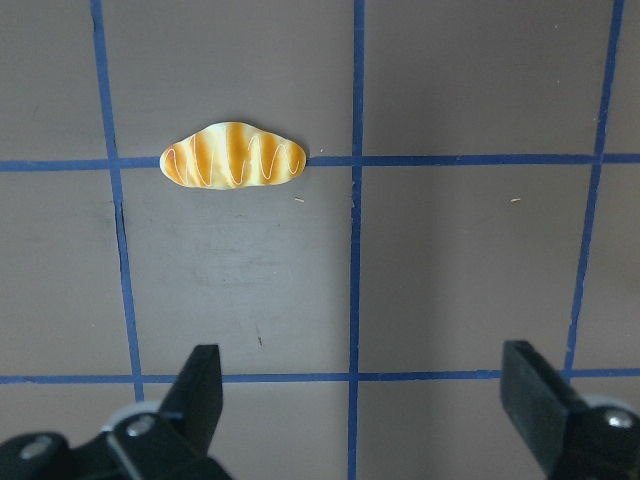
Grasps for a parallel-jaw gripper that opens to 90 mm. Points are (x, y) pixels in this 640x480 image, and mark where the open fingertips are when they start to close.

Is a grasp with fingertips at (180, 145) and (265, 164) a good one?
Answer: No

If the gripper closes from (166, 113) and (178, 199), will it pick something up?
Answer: No

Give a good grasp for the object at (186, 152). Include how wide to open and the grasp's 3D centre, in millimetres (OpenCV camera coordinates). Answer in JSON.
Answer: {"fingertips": [[233, 111], [237, 196]], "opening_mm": 81, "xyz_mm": [-90, -81, 451]}

